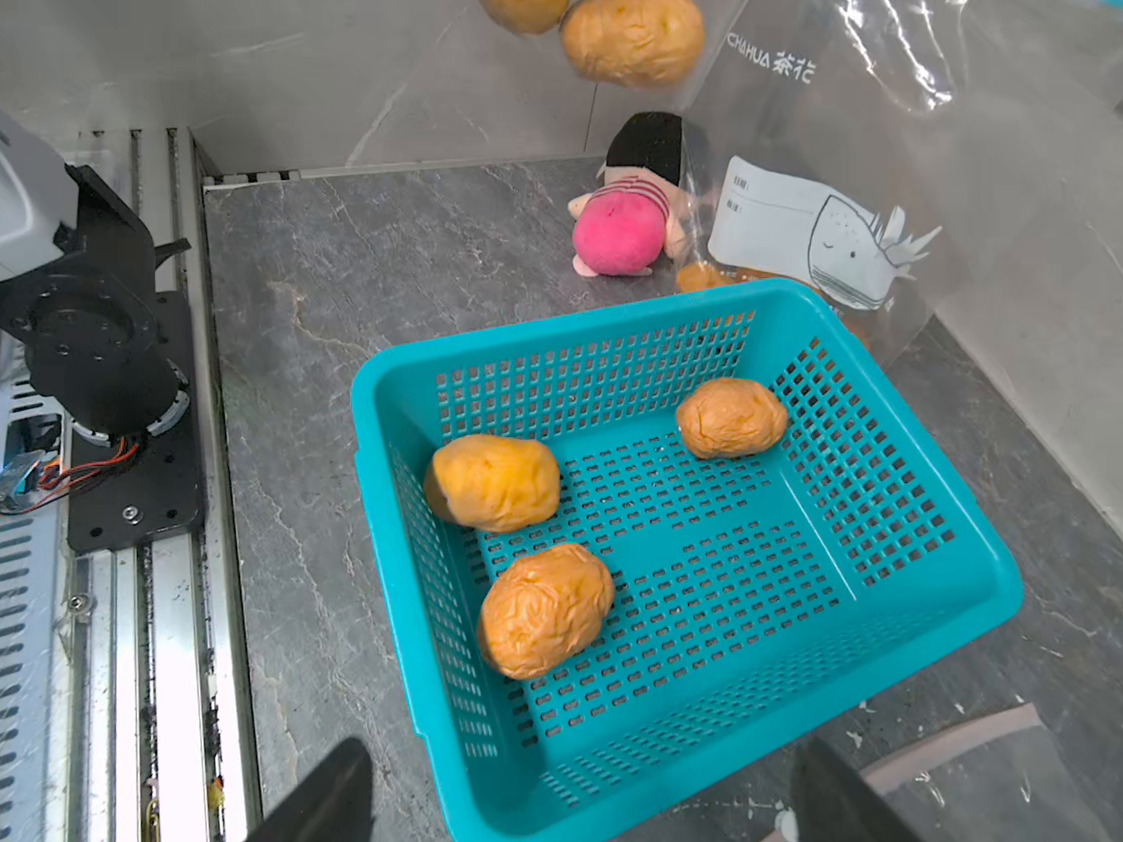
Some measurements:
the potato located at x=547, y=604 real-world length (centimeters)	8.5
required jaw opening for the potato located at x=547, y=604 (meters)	0.061
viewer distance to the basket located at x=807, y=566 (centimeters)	42.7
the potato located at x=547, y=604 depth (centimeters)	32.1
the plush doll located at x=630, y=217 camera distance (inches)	20.1
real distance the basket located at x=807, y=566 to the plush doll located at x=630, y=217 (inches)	12.6
